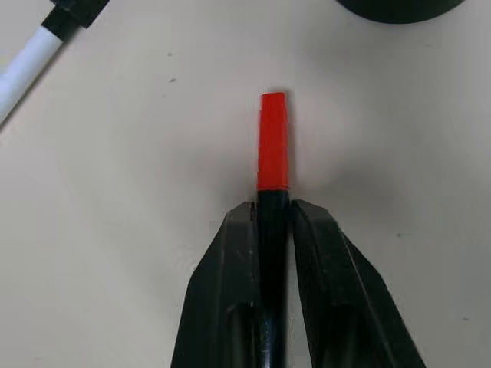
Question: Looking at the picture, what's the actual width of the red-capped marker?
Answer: 1.0cm

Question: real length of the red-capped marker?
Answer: 3.5cm

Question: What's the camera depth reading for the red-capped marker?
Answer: 10.3cm

